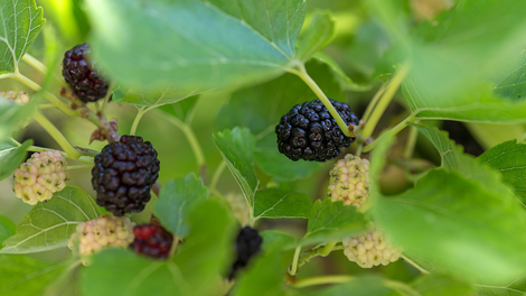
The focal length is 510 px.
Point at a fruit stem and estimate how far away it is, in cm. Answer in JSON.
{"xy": [384, 101], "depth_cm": 12.8}
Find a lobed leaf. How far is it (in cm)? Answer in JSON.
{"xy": [240, 158], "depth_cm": 14.1}
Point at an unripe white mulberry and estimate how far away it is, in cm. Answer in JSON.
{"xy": [102, 234], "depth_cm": 12.4}
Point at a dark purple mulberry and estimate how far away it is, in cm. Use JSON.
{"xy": [313, 131], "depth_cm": 13.4}
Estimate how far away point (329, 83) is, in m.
0.17
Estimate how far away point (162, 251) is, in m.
0.12
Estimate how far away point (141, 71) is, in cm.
9.6
